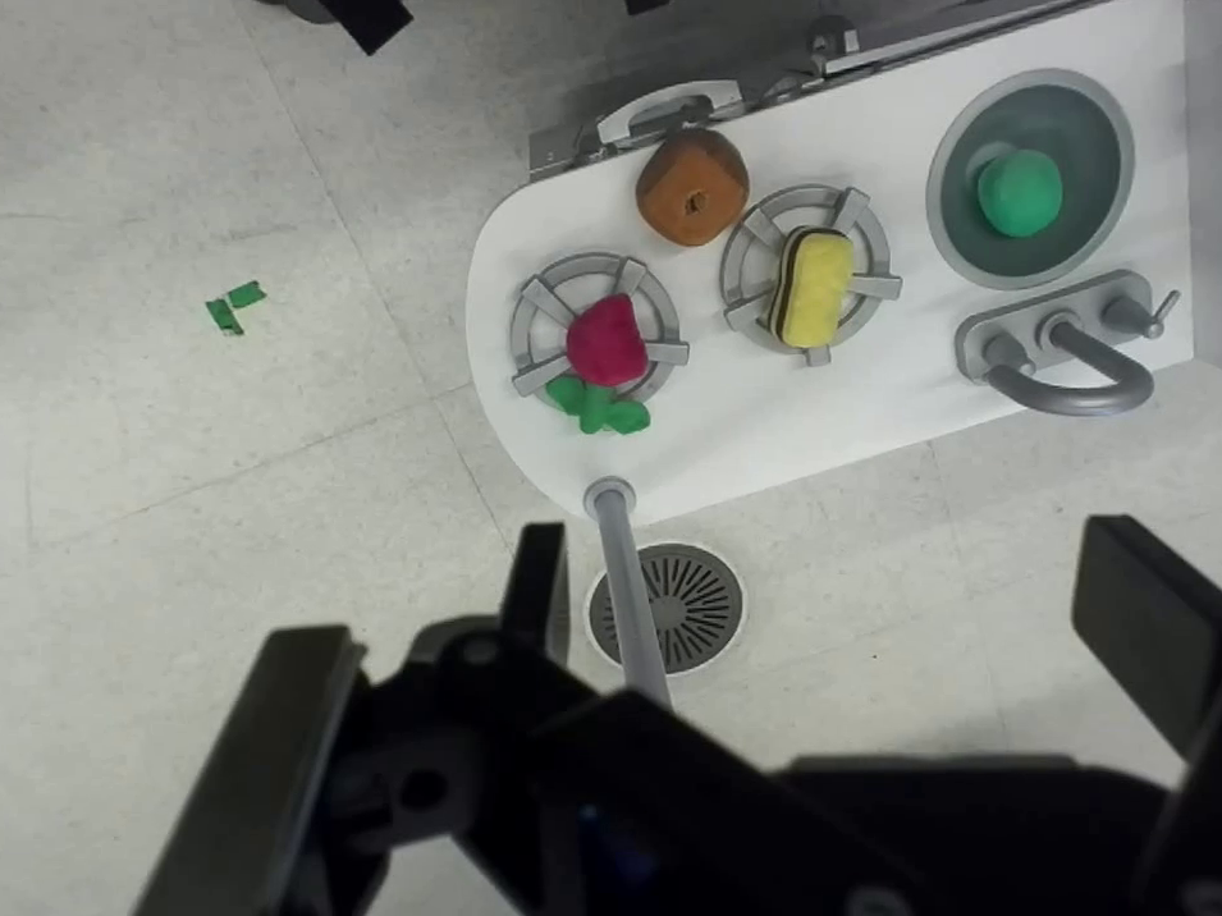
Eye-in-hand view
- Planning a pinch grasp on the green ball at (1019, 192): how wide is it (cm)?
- My estimate is 6.4 cm.
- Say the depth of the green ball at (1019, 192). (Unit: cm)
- The depth is 71.4 cm.
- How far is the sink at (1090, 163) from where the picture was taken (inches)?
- Close to 28.4 in.
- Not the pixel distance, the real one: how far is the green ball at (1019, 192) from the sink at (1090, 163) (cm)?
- 6.3 cm or so.
